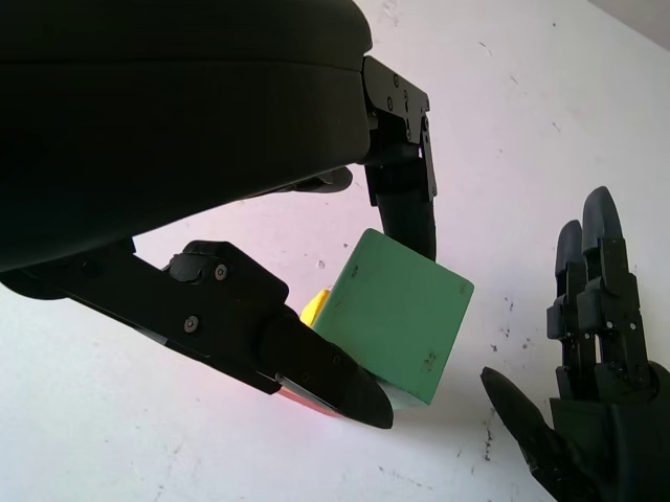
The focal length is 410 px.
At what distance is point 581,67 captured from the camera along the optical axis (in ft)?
1.49

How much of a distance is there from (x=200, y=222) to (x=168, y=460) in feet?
0.51

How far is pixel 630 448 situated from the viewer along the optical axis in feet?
0.58

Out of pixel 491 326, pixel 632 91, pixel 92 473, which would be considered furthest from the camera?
pixel 632 91

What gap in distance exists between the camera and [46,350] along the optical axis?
0.25 meters

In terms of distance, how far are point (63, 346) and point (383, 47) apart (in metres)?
0.36

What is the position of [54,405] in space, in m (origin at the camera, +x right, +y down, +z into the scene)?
(-0.166, 0.094, 0.242)

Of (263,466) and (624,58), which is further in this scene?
(624,58)

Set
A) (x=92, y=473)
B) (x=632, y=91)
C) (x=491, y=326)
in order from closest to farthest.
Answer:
(x=92, y=473)
(x=491, y=326)
(x=632, y=91)

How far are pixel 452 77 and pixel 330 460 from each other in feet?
1.17

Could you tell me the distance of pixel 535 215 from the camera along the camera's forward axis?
377 mm

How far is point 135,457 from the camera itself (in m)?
0.24

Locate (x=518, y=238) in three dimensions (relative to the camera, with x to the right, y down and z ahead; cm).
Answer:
(16.3, -0.7, 36.4)

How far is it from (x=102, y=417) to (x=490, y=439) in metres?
0.26

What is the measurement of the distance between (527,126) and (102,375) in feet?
1.38

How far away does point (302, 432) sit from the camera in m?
0.27

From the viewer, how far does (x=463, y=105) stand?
395 millimetres

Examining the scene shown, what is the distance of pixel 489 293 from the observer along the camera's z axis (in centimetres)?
34.0

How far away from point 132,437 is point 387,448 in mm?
163

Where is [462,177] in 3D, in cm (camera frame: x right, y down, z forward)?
(11.4, -6.3, 36.9)

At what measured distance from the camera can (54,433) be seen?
23.8 cm

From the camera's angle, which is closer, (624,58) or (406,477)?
(406,477)

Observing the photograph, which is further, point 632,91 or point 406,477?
point 632,91
